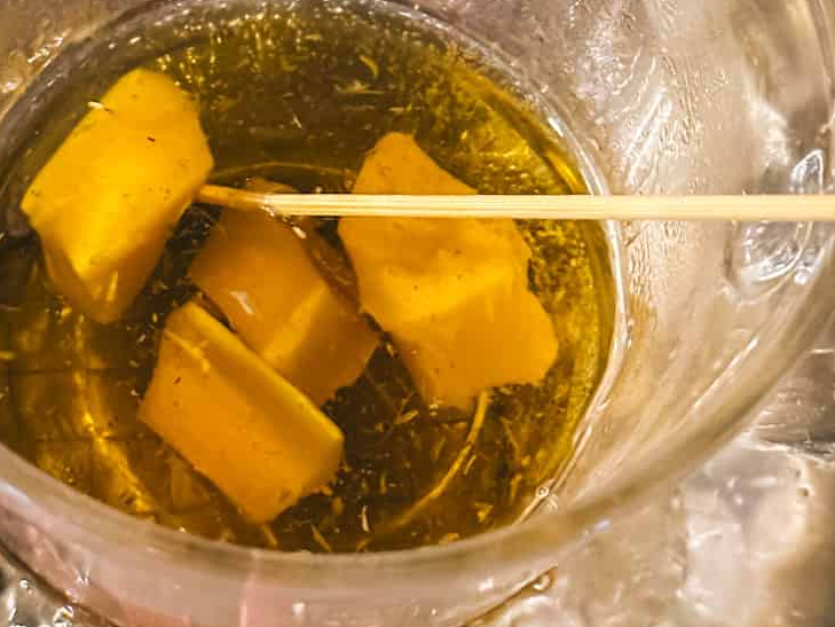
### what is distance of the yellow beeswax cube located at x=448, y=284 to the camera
About 342 mm

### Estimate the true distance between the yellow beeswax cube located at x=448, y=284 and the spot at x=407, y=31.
About 56 mm

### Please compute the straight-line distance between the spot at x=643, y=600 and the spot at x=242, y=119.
About 105 mm

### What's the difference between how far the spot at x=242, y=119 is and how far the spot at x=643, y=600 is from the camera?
About 50 mm

